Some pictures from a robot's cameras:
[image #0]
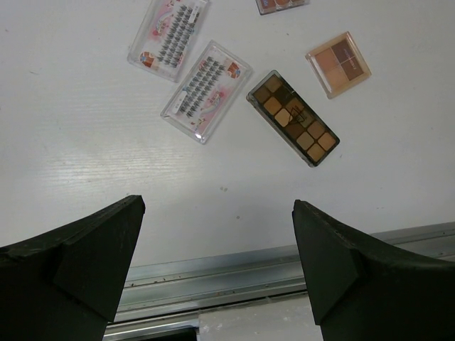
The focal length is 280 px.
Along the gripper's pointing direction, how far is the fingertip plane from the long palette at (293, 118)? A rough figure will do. approximately 206 mm
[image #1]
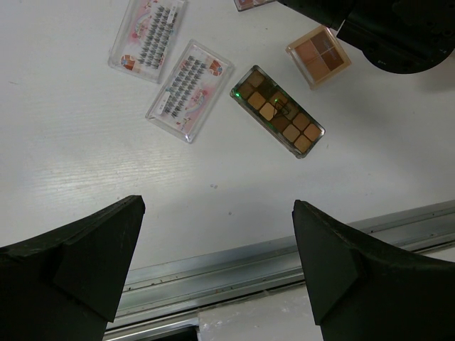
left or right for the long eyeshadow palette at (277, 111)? right
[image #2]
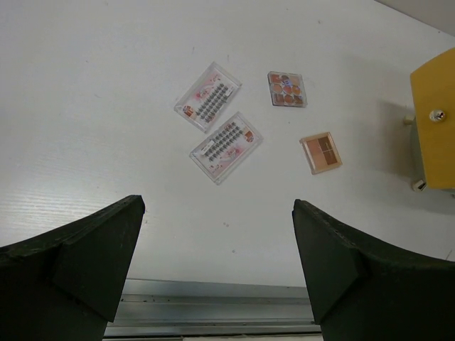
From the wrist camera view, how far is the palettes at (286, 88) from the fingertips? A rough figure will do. approximately 432 mm
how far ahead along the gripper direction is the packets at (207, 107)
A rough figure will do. approximately 293 mm
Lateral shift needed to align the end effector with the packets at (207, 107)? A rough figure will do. left by 29 mm
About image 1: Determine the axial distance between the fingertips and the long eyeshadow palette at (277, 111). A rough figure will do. approximately 216 mm
